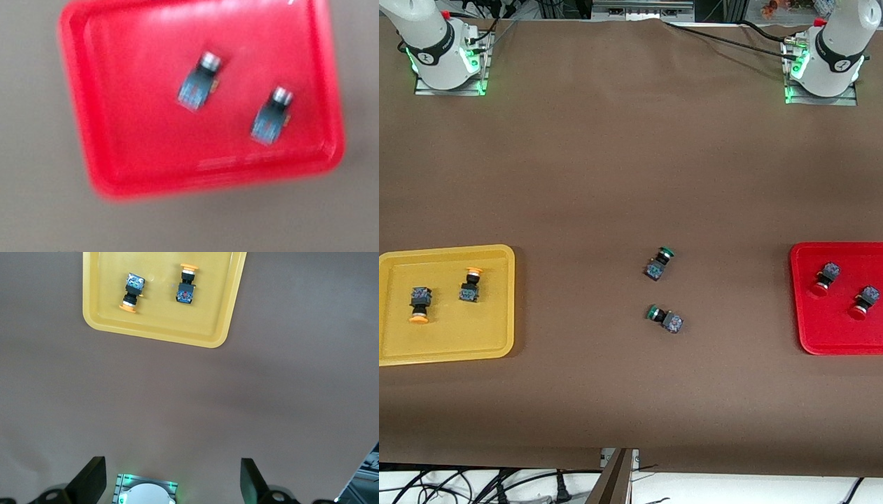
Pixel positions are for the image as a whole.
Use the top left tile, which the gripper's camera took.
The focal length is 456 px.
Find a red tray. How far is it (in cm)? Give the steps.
Position in the image: (129, 140)
Edges: (71, 101), (335, 63)
Size in pixels = √((335 - 71)² + (101 - 63)²) = 267 px
Real size ≈ 33.5 cm
Distance from the camera = focal length × real size / size in pixels = 456 × 33.5 / 267 = 57.2 cm
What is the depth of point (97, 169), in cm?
58.9
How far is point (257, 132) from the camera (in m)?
0.566
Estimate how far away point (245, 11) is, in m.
0.576
